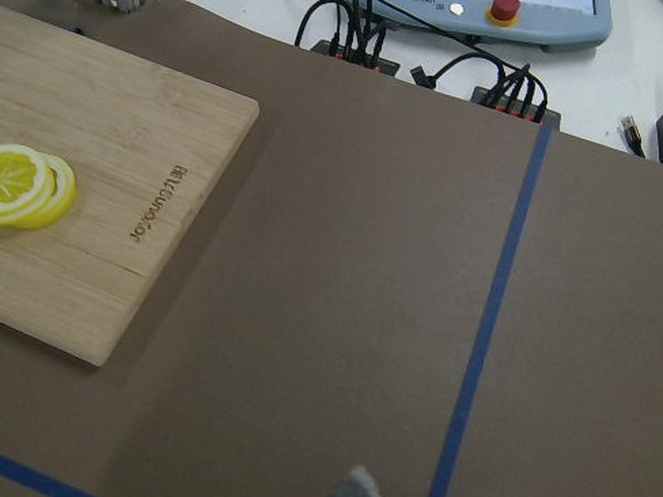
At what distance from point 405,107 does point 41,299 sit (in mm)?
317

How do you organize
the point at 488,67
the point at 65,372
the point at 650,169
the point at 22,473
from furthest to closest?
the point at 488,67 → the point at 650,169 → the point at 65,372 → the point at 22,473

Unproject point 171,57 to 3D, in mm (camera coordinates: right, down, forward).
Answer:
(-134, -160, 525)

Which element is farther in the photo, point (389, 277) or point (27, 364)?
point (389, 277)

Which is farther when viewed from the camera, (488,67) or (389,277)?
(488,67)

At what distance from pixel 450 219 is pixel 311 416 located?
18.3cm

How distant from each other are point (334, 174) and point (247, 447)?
0.214 m

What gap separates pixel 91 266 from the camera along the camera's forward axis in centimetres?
41.5

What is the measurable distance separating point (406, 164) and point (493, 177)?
0.069 meters

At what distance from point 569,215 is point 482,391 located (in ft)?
0.533

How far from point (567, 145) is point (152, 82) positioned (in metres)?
0.337

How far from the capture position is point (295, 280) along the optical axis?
440mm

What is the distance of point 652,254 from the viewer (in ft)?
1.567

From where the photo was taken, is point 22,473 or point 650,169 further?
point 650,169

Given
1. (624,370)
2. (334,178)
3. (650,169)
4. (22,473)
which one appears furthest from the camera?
(650,169)

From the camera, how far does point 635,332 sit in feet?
1.461

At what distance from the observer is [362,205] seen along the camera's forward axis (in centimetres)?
47.5

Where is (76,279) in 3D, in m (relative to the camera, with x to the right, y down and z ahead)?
(-0.169, 0.020, 0.410)

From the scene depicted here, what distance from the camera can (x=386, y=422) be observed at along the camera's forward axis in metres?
0.398

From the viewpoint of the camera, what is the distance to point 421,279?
45.0 centimetres

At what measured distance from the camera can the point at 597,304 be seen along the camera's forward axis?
1.487ft

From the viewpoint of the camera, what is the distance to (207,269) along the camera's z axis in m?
0.437

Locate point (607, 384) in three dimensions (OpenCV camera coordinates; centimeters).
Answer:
(18.3, 9.1, 42.4)
